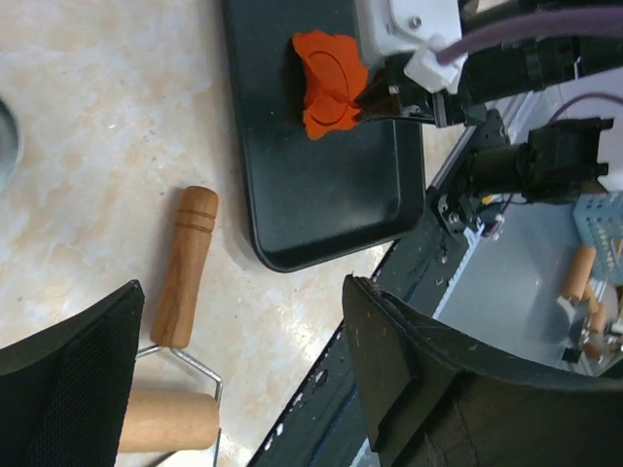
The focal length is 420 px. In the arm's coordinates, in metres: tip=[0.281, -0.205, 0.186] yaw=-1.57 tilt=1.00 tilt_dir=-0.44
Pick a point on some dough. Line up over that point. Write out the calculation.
Dough: pixel (326, 83)
Spot straight below the gripper: (112, 260)
Error right in the picture ≈ 0.196 m
Error up in the picture ≈ 0.162 m
Picture right, in the arm's axes = (cos(yaw), sin(yaw)) = (cos(-1.57), sin(-1.57)) = (0.001, -1.000)
Picture up, in the arm's axes = (-sin(yaw), cos(yaw)) = (1.000, 0.001)
Move = error right × picture right + error up × picture up = 0.196 × (0.001, -1.000) + 0.162 × (1.000, 0.001) = (0.162, -0.196) m
Target = tip + move = (0.281, -0.205) + (0.162, -0.196) = (0.443, -0.401) m
Distance to move = √(0.162² + (-0.196)²) = 0.254 m
Lined up already (within 0.02 m)? 0.254 ≥ 0.02, so no
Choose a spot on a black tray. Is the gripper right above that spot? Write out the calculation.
Black tray: pixel (316, 195)
Spot straight below the gripper: (112, 260)
Error right in the picture ≈ 0.194 m
Error up in the picture ≈ 0.057 m
Picture right, in the arm's axes = (cos(yaw), sin(yaw)) = (cos(-1.57), sin(-1.57)) = (0.001, -1.000)
Picture up, in the arm's axes = (-sin(yaw), cos(yaw)) = (1.000, 0.001)
Move = error right × picture right + error up × picture up = 0.194 × (0.001, -1.000) + 0.057 × (1.000, 0.001) = (0.057, -0.194) m
Target = tip + move = (0.281, -0.205) + (0.057, -0.194) = (0.338, -0.399) m
Distance to move = √(0.057² + (-0.194)²) = 0.202 m
Lined up (within 0.02 m)? 0.202 ≥ 0.02, so no
